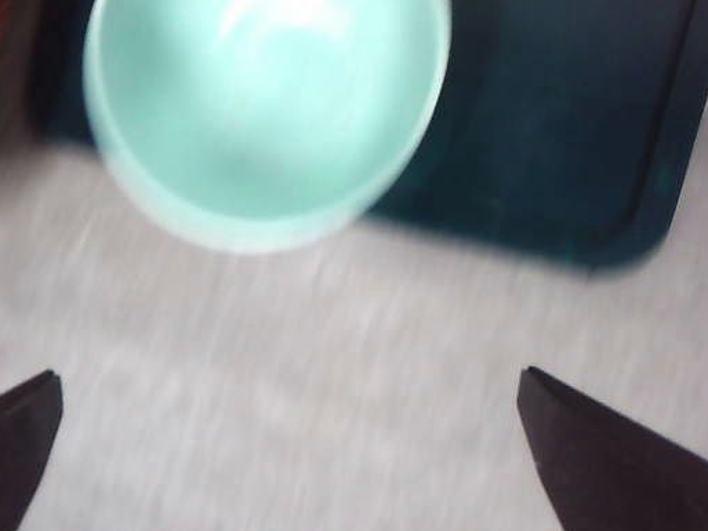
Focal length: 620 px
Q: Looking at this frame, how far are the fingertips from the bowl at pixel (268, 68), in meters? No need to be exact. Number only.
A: 0.16
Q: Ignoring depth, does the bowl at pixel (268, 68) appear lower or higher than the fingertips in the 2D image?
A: higher
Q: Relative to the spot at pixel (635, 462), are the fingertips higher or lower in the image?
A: higher
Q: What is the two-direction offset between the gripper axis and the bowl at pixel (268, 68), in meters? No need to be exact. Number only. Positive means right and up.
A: (-0.01, 0.05)
